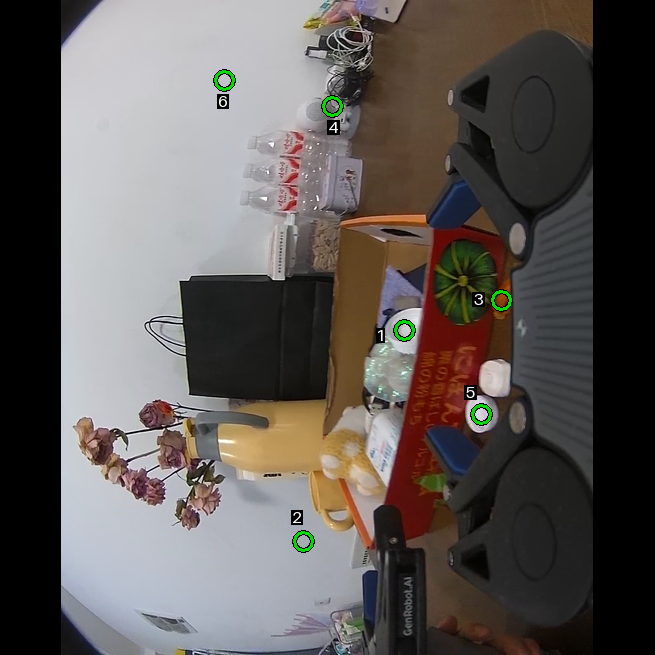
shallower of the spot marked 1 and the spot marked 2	The spot marked 1
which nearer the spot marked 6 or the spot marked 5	The spot marked 5
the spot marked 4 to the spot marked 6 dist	274 mm
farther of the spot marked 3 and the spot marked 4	The spot marked 4
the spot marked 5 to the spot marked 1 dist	92 mm
